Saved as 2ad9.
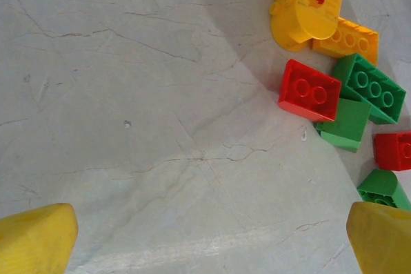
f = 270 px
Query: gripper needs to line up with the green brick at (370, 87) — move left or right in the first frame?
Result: Right.
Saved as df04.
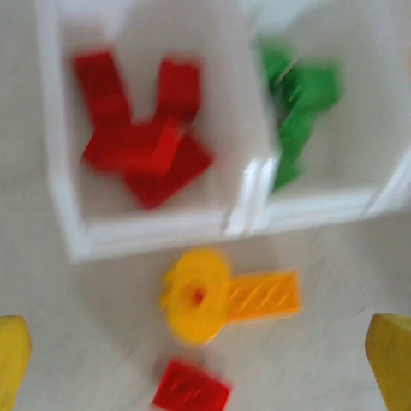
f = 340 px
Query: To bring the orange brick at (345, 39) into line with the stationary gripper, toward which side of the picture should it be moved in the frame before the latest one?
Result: Left.
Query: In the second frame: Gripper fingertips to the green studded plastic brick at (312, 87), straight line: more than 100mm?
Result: Yes.
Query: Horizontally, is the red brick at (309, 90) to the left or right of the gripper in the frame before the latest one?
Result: Right.
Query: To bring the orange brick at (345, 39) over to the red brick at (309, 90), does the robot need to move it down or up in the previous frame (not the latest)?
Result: Down.
